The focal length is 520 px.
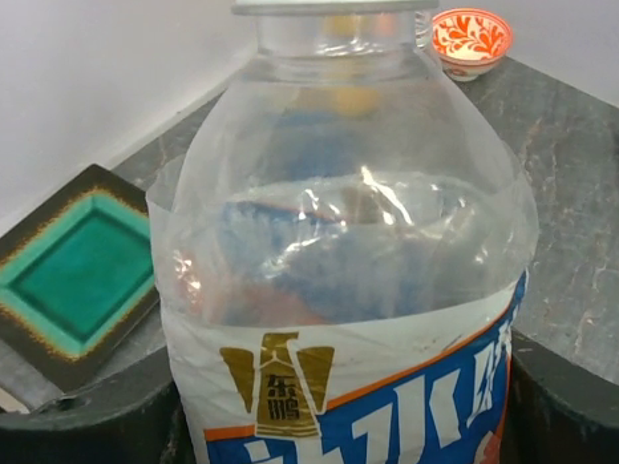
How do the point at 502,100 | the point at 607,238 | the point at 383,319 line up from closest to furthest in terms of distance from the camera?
1. the point at 383,319
2. the point at 607,238
3. the point at 502,100

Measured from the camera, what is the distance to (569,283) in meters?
0.51

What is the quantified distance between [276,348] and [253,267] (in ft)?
0.04

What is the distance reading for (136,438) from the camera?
0.226ft

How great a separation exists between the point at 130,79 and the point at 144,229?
0.20 m

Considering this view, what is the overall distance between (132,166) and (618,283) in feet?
1.91

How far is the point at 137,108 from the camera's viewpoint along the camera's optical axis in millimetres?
698

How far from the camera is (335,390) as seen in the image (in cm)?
7.0

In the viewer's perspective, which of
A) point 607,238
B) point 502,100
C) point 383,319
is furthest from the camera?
point 502,100

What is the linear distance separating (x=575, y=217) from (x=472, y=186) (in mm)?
559

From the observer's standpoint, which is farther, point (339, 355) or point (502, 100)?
point (502, 100)

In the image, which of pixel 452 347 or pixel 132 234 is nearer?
pixel 452 347

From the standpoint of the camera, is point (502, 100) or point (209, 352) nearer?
point (209, 352)

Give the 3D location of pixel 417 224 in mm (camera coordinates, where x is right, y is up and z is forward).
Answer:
(15, 1, 70)

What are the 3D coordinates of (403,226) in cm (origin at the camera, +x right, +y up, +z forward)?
(1.3, 0.1, 6.9)

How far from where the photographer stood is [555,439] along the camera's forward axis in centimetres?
6.8

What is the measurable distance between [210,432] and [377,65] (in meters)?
0.06

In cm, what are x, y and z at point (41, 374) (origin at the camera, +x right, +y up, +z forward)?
(-24.3, -13.0, 49.8)

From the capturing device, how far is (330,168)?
7.3cm

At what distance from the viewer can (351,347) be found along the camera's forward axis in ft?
0.23

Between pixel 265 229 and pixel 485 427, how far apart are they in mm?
47

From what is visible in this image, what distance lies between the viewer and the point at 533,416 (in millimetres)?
78

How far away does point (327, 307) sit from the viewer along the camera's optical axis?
68mm
